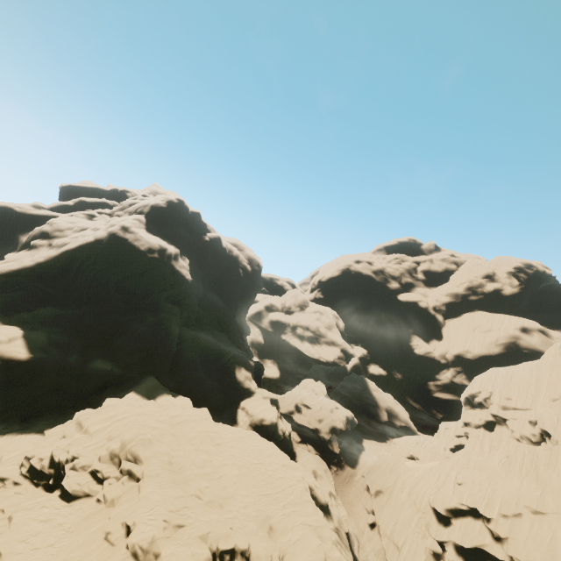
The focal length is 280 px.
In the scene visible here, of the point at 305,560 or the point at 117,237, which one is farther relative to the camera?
the point at 117,237

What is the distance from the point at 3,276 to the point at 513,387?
7741 centimetres

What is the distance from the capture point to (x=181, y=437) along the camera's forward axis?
2722 cm

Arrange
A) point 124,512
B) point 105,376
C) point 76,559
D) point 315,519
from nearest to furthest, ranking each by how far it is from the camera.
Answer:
point 76,559 → point 124,512 → point 315,519 → point 105,376

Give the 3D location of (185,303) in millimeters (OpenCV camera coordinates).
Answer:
(-16254, 3970, 47938)

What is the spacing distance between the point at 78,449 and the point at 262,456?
17708 mm

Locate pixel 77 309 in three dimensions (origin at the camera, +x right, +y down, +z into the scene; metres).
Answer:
(-26.18, 3.79, 36.19)

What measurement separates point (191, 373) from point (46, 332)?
60.5 feet

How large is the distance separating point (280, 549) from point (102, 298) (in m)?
35.1

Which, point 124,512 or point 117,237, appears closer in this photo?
point 124,512

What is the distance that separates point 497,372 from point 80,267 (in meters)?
73.4

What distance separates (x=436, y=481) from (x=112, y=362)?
48747 mm

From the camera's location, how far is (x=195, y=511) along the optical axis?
1916 centimetres

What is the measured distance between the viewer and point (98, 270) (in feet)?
125

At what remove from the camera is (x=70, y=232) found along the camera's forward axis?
138 feet

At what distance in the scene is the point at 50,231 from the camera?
1622 inches

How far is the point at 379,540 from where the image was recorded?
3778cm

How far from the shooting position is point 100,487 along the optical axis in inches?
749

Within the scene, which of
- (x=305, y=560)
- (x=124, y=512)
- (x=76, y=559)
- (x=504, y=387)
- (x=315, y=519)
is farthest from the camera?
(x=504, y=387)

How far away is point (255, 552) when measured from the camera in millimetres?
19078

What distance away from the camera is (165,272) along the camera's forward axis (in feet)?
140

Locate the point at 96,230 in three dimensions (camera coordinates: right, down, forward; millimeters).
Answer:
(-27824, -7637, 42500)

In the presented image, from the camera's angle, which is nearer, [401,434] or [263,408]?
[263,408]
